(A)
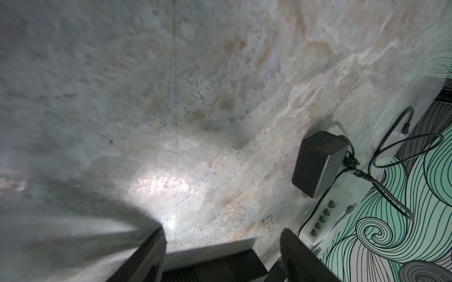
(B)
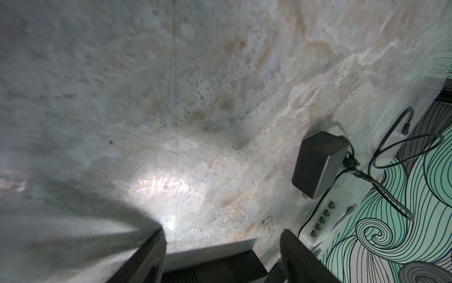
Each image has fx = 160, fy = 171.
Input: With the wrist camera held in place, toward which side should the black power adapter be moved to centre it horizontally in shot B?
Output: Left.
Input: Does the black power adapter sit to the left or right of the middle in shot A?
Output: Right.
